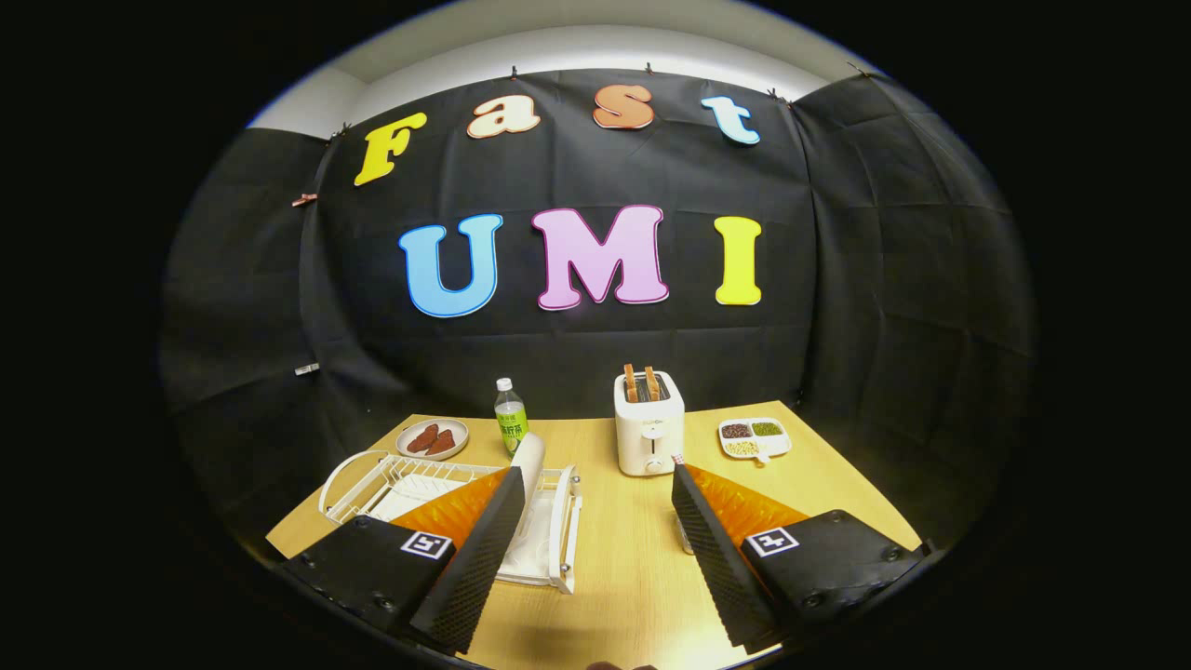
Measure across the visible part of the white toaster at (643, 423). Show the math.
Real size ≈ 11.5 cm
Opposite edges: (616, 425), (683, 421)
Apparent size = √((683 - 616)² + (425 - 421)²) = 67 px
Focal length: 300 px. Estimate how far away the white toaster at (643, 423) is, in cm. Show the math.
Distance from the camera = focal length · real size / apparent size = 300 · 11.5 / 67 = 51.5 cm
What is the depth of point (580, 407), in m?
0.859
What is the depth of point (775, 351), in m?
0.874
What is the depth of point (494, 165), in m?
0.668
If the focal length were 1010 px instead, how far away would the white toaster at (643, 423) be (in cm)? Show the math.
Distance from the camera = focal length · real size / apparent size = 1010 · 11.5 / 67 = 173.4 cm
